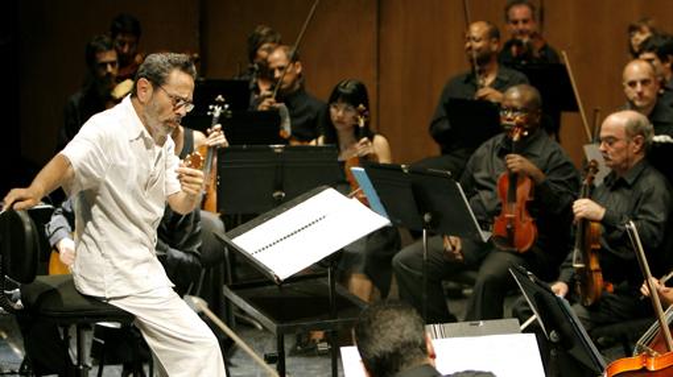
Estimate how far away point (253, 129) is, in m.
12.867
